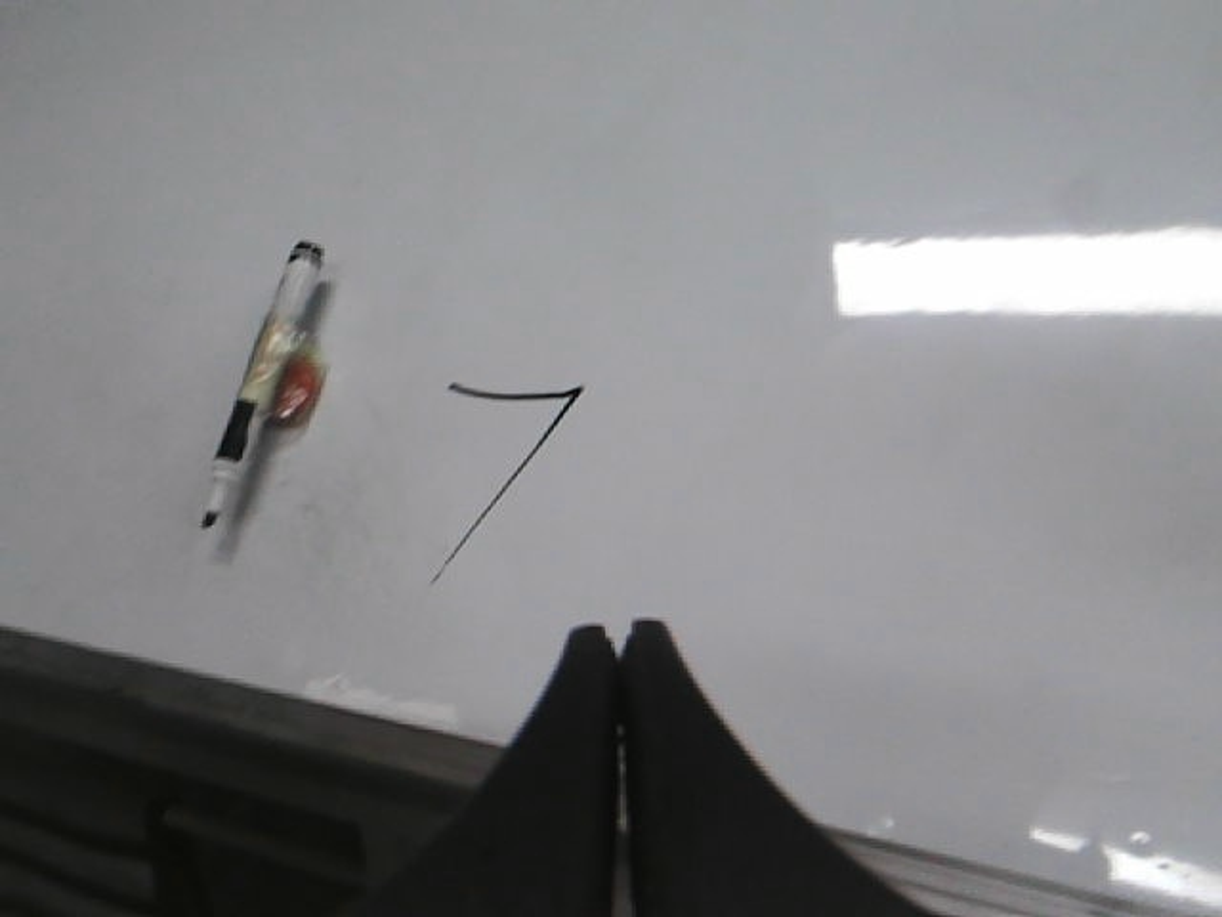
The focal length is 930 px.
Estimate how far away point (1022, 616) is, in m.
0.312
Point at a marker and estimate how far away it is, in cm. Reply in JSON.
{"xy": [277, 342], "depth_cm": 43.7}
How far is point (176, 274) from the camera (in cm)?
50.8
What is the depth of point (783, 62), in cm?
41.3
